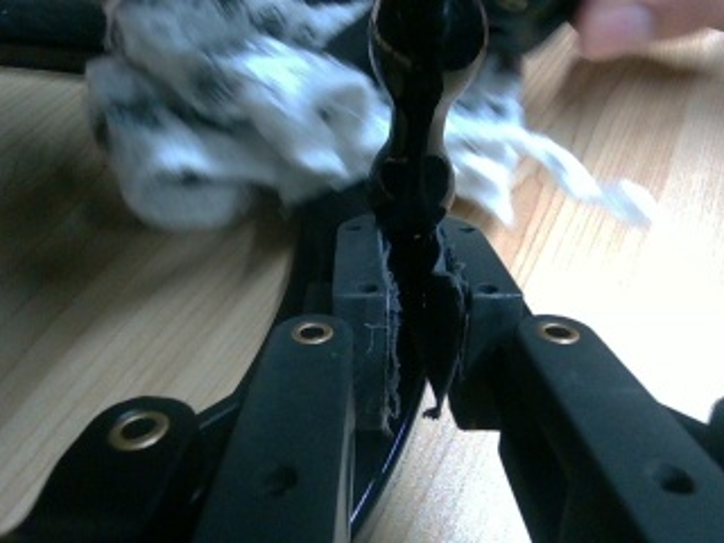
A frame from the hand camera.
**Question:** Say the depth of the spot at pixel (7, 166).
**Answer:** It's 165 mm away.

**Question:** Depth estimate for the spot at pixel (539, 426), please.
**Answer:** The camera is 67 mm from the spot at pixel (539, 426).

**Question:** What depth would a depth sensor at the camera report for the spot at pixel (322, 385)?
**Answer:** It's 64 mm away.

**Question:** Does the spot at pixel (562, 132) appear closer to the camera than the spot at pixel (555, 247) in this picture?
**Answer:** No

